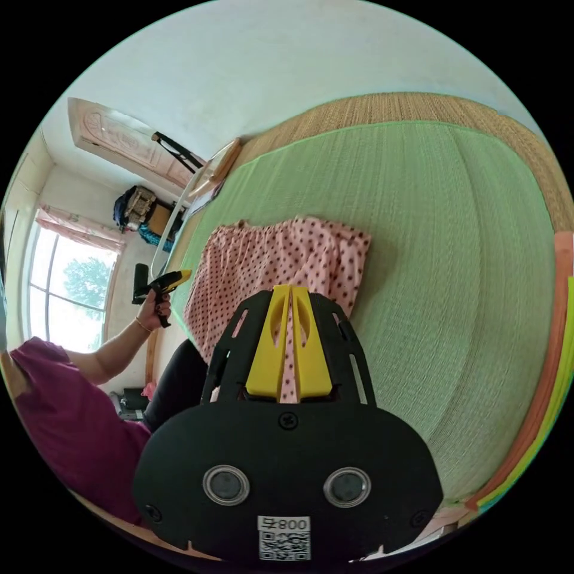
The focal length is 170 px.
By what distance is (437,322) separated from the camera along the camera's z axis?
168 mm

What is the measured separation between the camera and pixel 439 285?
0.576ft

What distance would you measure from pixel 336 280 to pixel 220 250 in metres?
0.409

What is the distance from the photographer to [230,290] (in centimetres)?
41.9

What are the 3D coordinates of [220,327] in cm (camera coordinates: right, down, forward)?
(-17.2, 8.8, 38.9)

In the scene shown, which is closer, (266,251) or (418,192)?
(418,192)

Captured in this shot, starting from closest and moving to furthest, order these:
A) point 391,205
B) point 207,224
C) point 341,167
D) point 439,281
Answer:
point 439,281, point 391,205, point 341,167, point 207,224

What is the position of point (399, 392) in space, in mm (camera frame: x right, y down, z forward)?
(148, 134, 173)

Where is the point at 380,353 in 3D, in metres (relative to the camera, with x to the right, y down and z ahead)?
(0.127, 0.085, 0.205)

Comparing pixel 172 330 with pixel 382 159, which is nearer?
pixel 382 159

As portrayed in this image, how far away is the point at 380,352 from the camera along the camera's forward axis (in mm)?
206

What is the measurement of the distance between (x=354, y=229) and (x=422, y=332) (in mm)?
190

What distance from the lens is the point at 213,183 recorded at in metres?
0.738

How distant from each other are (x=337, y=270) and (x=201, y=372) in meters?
0.515

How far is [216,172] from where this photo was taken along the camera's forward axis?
70.7 cm

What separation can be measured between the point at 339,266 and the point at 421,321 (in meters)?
0.144

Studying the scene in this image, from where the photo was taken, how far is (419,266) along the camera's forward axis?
19.8 cm

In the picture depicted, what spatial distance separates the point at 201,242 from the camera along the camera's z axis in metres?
0.685

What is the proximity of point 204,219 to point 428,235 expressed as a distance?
2.971 feet

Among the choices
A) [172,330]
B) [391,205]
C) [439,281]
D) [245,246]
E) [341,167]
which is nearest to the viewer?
[439,281]

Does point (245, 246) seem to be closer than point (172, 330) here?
Yes

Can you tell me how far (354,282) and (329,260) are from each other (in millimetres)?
52

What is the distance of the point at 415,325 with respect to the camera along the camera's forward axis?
0.609 ft
